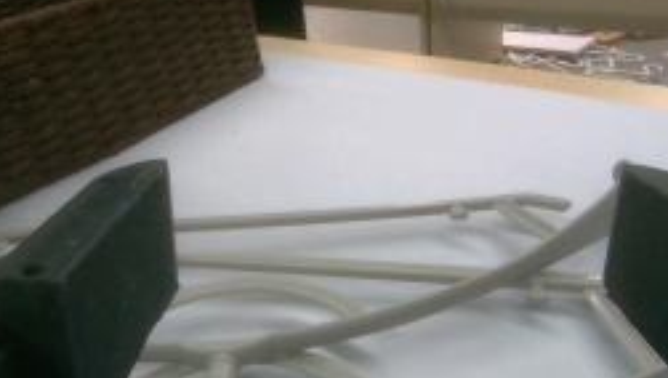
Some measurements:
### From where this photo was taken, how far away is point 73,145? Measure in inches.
17.3 in from the camera.

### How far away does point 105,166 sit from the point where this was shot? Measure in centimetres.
The depth is 45.5 cm.

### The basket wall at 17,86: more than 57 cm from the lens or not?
No

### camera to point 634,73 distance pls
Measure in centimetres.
The depth is 207.0 cm.

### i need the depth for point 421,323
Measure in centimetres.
Its depth is about 27.6 cm.

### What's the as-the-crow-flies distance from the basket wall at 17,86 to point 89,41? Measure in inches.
Estimated: 2.4 in.

